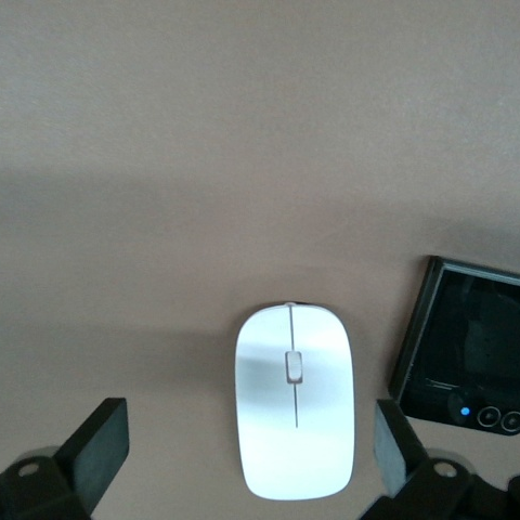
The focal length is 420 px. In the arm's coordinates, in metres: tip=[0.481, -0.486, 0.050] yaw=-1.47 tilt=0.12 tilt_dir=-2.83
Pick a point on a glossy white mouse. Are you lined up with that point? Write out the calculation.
Glossy white mouse: pixel (294, 399)
Going straight down, the gripper lands at: (253, 382)
Offset right in the image ≈ 0.019 m
Offset up in the image ≈ -0.008 m
Image right, in the arm's axes = (cos(yaw), sin(yaw)) = (cos(-1.47), sin(-1.47)) = (0.101, -0.995)
Image up, in the arm's axes = (-sin(yaw), cos(yaw)) = (0.995, 0.101)
Move = offset right · image right + offset up · image up = 0.019 · (0.101, -0.995) + (-0.008) · (0.995, 0.101) = (-0.006, -0.020) m
Target = tip + move = (0.481, -0.486) + (-0.006, -0.020) = (0.475, -0.506) m
Distance to move = √((-0.006)² + (-0.020)²) = 0.021 m
Lined up (within 0.02 m)? 0.021 ≥ 0.02, so no
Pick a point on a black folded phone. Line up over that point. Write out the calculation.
Black folded phone: pixel (485, 347)
Going straight down, the gripper lands at: (253, 382)
Offset right in the image ≈ 0.113 m
Offset up in the image ≈ 0.012 m
Image right, in the arm's axes = (cos(yaw), sin(yaw)) = (cos(-1.47), sin(-1.47)) = (0.101, -0.995)
Image up, in the arm's axes = (-sin(yaw), cos(yaw)) = (0.995, 0.101)
Move = offset right · image right + offset up · image up = 0.113 · (0.101, -0.995) + 0.012 · (0.995, 0.101) = (0.023, -0.111) m
Target = tip + move = (0.481, -0.486) + (0.023, -0.111) = (0.504, -0.597) m
Distance to move = √(0.023² + (-0.111)²) = 0.113 m
Lined up before the move (within 0.02 m)? 0.113 ≥ 0.02, so no
